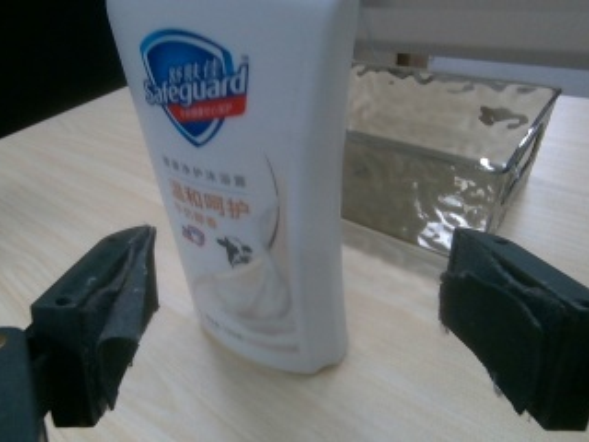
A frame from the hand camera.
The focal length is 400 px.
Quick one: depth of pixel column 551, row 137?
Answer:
approx. 16.8 in
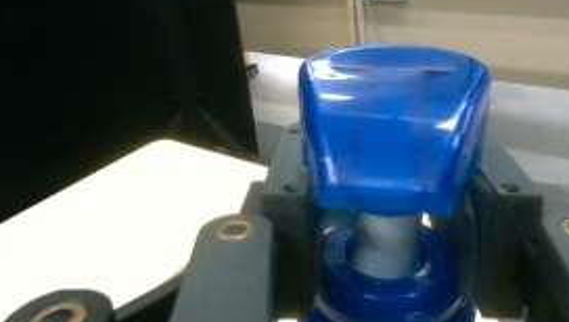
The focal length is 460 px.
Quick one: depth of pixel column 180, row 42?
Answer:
approx. 58.6 in
